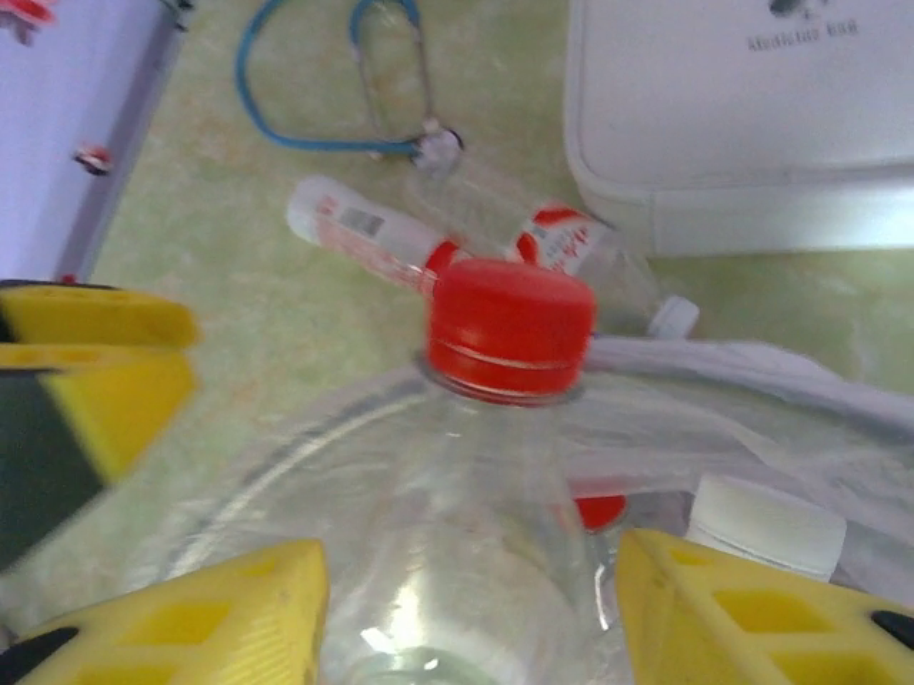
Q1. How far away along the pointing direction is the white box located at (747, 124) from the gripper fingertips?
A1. About 26.1cm.

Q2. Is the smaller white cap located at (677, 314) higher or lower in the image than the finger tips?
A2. In the image, the smaller white cap located at (677, 314) appears higher than the finger tips.

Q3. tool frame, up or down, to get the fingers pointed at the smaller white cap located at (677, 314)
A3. Move the gripper down.

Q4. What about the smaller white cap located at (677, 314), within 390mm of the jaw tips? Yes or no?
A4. Yes.

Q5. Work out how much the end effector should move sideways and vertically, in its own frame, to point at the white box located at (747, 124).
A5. Move the gripper 15.8cm right and 5.4cm up.

